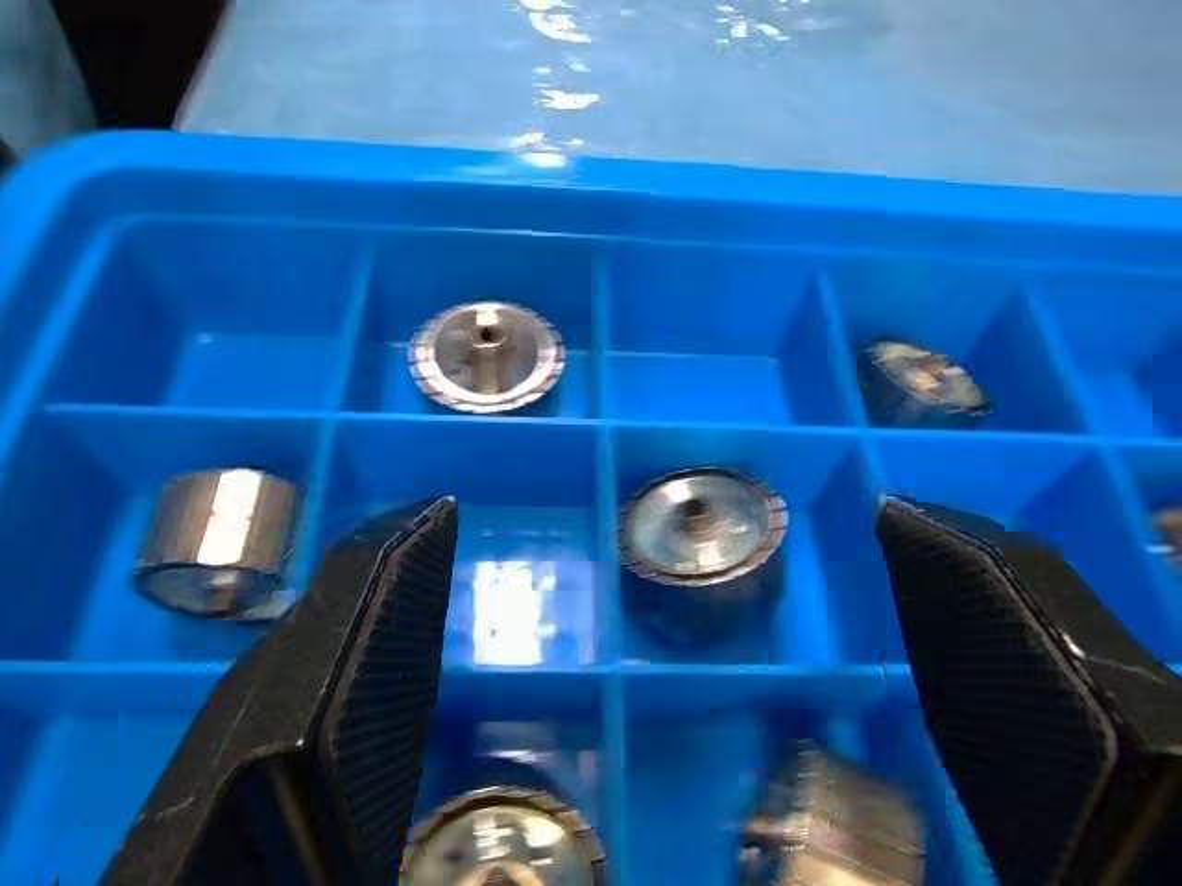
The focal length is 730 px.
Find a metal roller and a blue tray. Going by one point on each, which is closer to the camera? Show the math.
Metal roller: pixel (211, 562), depth ≈ 13.0 cm
Blue tray: pixel (215, 296), depth ≈ 18.0 cm
Depths: 13.0 < 18.0
Closer: metal roller
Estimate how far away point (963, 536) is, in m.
0.082
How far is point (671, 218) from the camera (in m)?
0.170
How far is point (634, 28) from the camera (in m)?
0.324
